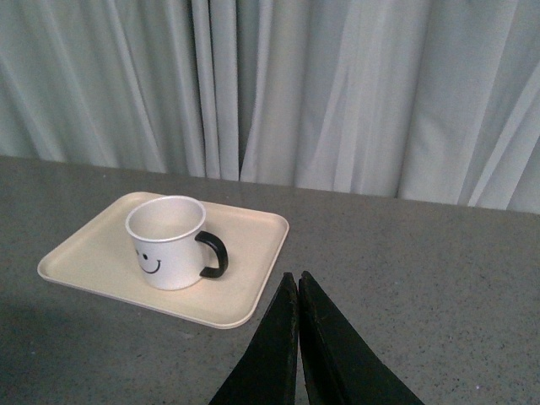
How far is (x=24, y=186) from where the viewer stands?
0.654 metres

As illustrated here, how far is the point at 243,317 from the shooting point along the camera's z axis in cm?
38.3

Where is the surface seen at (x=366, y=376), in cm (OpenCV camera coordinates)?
(1.8, 3.1, 6.1)

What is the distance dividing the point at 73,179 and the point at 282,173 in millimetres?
426

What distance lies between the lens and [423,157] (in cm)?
54.6

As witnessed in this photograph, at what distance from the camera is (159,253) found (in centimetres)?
37.2

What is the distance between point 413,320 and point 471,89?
321mm

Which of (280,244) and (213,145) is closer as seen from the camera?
(280,244)

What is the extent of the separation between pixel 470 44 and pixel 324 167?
27.6 cm

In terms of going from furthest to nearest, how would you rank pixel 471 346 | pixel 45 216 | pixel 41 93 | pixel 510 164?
pixel 41 93 > pixel 45 216 > pixel 510 164 > pixel 471 346

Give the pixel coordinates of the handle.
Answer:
(215, 256)

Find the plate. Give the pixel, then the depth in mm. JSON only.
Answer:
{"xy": [94, 254], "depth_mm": 479}

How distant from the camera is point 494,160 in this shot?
50.9 cm

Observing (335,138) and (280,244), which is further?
(335,138)

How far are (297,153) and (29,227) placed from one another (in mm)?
462

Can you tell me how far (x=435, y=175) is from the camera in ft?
1.820

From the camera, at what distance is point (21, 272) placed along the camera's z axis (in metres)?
0.445

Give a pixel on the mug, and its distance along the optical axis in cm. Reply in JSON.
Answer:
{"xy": [164, 243], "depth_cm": 36.4}

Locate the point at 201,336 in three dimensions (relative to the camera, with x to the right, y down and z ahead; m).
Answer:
(-0.075, 0.141, 0.362)

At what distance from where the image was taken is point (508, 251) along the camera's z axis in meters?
0.477
